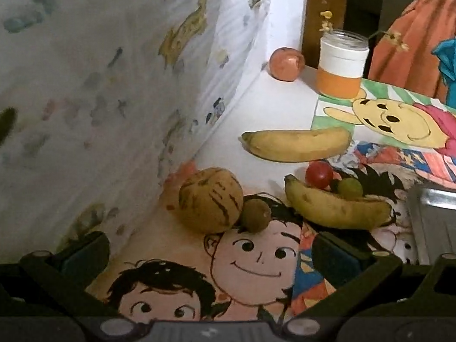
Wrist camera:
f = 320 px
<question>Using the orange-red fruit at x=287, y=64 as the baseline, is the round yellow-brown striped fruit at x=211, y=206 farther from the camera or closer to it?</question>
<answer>Closer</answer>
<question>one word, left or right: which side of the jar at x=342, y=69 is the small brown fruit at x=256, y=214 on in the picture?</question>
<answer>Left</answer>
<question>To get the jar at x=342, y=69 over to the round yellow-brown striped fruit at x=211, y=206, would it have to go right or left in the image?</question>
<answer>Left</answer>
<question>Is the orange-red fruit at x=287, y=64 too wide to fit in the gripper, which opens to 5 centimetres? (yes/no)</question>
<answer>Yes</answer>
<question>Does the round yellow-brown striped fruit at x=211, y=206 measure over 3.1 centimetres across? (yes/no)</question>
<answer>Yes</answer>
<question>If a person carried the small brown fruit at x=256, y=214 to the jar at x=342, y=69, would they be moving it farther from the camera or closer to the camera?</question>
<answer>Farther</answer>
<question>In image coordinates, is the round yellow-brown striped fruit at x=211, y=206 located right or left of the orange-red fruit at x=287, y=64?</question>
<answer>Left</answer>
